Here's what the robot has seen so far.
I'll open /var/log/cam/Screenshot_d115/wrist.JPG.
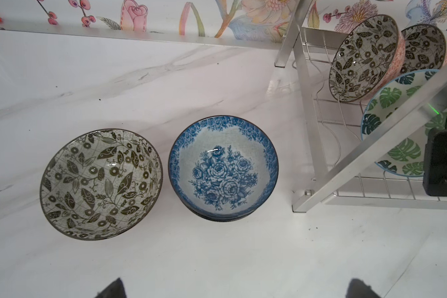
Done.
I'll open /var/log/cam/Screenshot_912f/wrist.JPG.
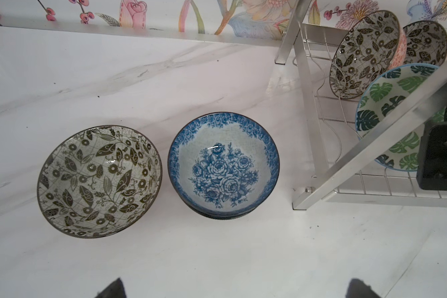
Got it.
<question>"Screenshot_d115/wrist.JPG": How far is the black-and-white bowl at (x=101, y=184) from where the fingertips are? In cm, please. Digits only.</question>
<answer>24.4</answer>
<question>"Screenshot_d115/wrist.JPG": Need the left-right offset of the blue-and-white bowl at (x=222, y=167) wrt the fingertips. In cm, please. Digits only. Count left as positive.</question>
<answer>+1.9</answer>
